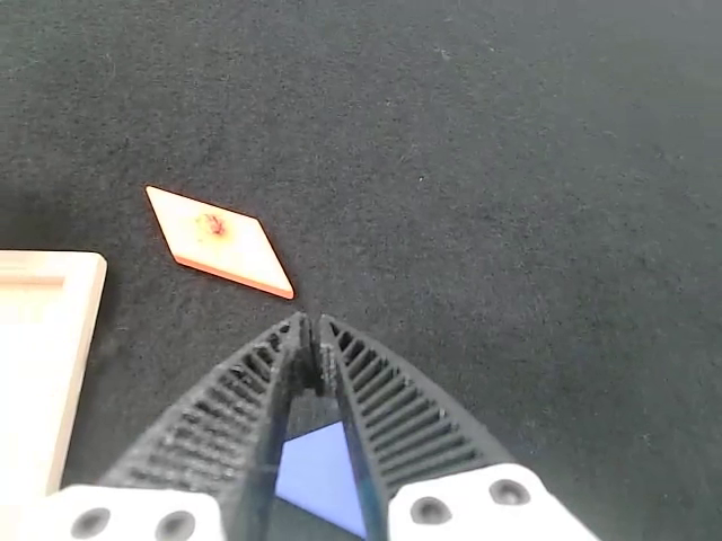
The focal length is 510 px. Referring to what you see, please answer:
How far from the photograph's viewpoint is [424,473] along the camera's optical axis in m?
0.086

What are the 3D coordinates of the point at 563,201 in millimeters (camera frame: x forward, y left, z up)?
(231, -94, 28)

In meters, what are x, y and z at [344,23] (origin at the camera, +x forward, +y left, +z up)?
(0.280, 0.005, 0.130)

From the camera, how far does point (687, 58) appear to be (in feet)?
0.942

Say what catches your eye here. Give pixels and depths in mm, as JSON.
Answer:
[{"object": "tray", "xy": [45, 327], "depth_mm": 183}]

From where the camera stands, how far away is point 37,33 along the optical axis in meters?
0.258

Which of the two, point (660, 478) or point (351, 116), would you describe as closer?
point (660, 478)

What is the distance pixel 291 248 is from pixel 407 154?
2.88 inches

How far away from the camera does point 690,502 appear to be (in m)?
0.173

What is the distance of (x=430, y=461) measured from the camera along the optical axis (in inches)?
3.41

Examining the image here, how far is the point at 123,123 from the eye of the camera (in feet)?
0.768

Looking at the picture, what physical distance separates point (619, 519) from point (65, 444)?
0.183 meters

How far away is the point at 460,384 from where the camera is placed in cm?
18.7

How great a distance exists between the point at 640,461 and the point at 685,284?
80 millimetres

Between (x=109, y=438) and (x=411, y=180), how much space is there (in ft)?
0.508

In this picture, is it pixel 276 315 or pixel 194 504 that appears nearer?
pixel 194 504

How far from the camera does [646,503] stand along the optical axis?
0.564 feet

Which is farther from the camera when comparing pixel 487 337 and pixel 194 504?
pixel 487 337
